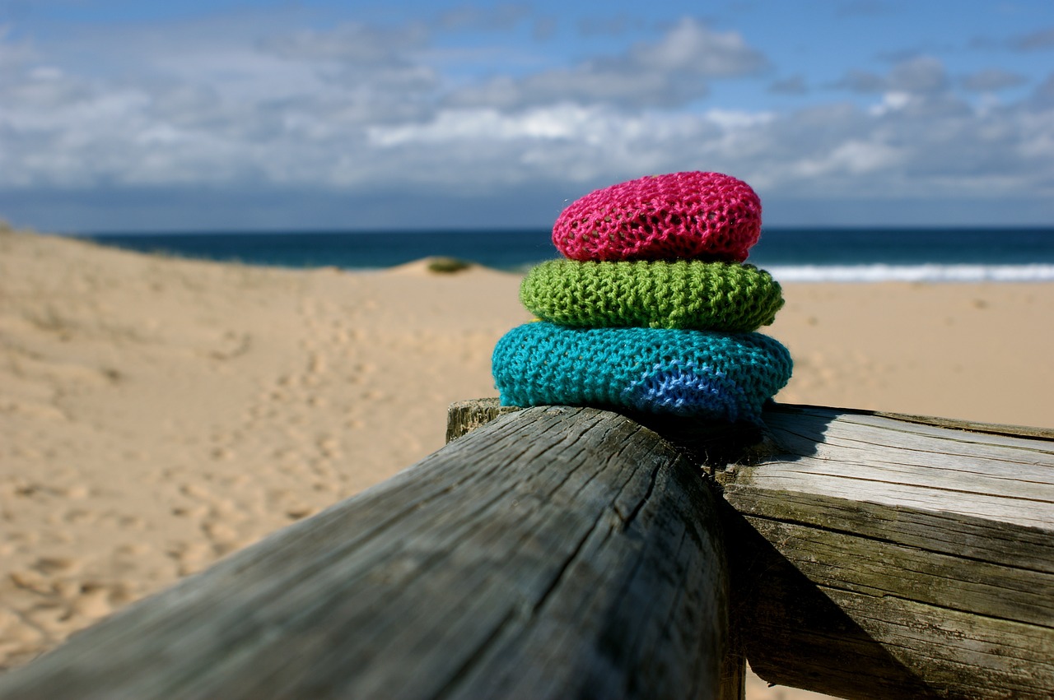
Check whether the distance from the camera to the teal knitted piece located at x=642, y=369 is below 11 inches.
no
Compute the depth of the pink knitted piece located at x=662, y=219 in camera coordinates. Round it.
Close to 16 inches.
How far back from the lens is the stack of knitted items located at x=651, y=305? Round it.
The depth is 16 inches.
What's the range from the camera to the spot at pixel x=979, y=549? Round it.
Somewhere near 14 inches.
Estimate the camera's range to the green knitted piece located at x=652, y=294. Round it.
That's 16 inches.
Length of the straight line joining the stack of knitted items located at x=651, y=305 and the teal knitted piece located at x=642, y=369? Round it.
They're about 1 inch apart.
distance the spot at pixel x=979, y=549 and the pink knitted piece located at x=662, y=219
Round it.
~7 inches
